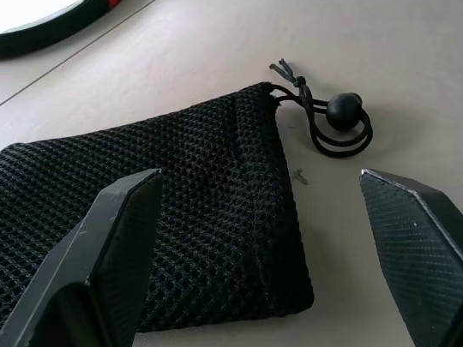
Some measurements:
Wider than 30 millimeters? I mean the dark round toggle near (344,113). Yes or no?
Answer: no
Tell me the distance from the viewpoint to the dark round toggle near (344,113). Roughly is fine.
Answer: 15 centimeters
